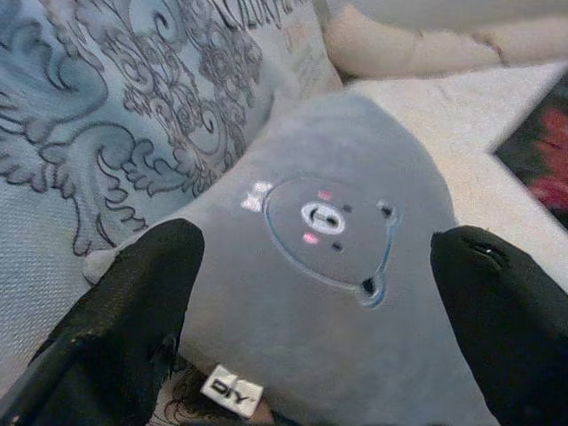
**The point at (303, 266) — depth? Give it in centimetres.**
19.6 cm

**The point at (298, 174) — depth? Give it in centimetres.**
23.6 cm

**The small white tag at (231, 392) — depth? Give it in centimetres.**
18.1 cm

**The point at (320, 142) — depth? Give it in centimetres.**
27.9 cm

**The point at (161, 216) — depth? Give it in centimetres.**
22.1 cm

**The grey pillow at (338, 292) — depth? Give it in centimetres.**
19.7 cm

